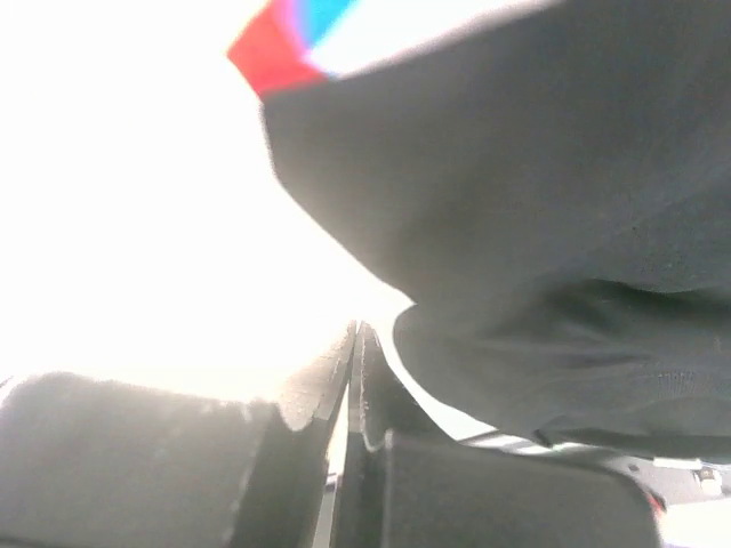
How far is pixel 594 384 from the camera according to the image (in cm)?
21.2

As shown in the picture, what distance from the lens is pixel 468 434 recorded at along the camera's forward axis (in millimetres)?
344

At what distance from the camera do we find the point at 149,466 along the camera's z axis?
0.038 meters

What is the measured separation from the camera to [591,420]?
23.0cm

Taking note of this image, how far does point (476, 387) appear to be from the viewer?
0.254 meters

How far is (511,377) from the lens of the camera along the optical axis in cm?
23.2

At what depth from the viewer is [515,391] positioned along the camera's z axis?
235 mm

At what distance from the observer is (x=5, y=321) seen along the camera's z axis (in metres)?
0.351
